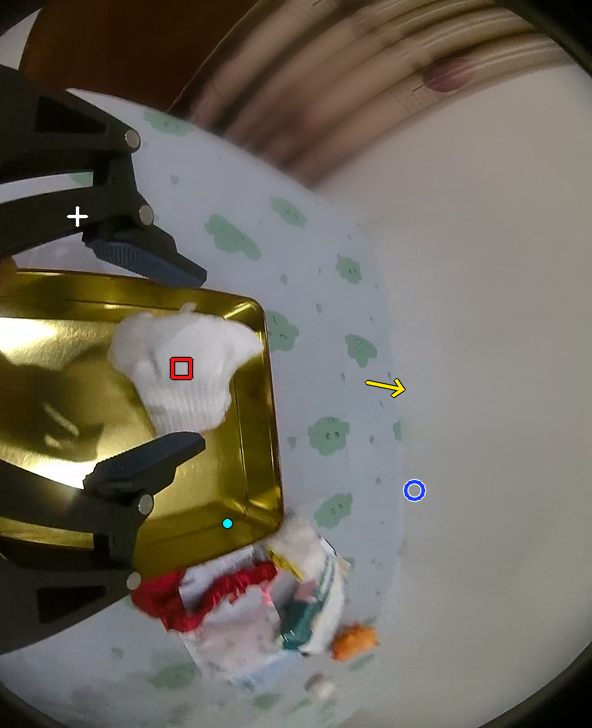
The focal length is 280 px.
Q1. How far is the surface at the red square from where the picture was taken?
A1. 15.5 centimeters

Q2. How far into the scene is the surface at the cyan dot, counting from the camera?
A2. 18.7 centimeters

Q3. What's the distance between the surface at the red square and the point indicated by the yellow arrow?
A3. 37.0 centimeters

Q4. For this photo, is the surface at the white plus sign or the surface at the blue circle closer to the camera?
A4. The surface at the white plus sign

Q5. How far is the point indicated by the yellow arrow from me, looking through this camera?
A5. 41.9 centimeters

